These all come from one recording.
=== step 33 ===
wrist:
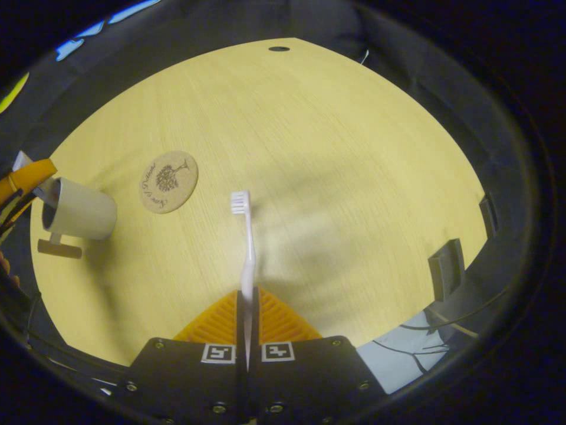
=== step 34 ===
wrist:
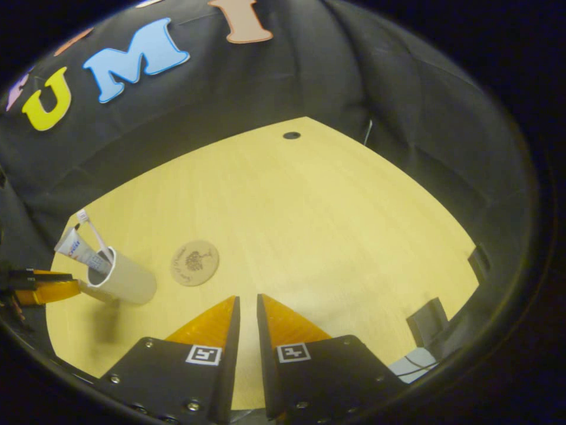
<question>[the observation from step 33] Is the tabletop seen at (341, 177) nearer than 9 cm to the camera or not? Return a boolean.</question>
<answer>False</answer>
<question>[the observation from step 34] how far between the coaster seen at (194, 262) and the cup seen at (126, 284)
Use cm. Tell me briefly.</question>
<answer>About 12 cm apart.</answer>
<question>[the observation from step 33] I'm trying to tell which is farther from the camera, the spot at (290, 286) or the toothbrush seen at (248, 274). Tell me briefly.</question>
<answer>Looks like the spot at (290, 286).</answer>
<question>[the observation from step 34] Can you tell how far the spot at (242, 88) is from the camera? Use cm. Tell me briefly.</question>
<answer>Somewhere near 49 cm.</answer>
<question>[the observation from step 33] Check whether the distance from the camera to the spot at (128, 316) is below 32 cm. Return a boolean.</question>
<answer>True</answer>
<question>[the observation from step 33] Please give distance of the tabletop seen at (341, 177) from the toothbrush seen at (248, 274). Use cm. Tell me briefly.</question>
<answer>Straight line: 16 cm.</answer>
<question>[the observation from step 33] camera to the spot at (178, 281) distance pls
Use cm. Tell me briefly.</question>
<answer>19 cm.</answer>
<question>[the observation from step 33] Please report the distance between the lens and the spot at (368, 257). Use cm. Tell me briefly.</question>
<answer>Close to 20 cm.</answer>
